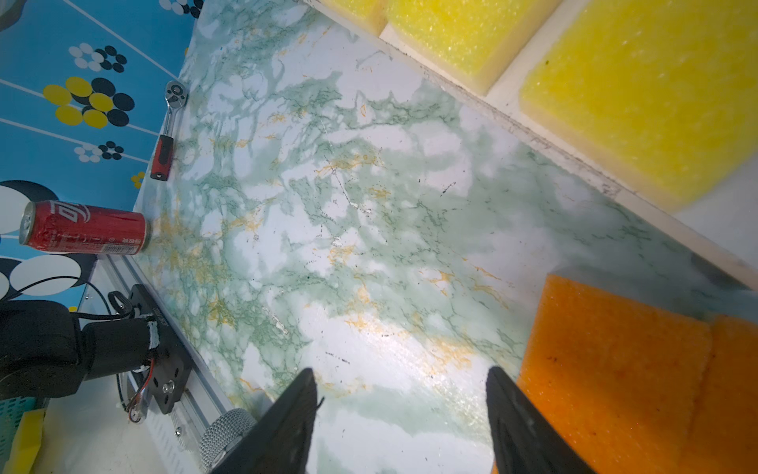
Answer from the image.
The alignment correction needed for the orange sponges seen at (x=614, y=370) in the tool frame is 10.5 centimeters right and 2.8 centimeters down.
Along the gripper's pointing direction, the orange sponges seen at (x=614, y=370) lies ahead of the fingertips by 2.4 centimeters.
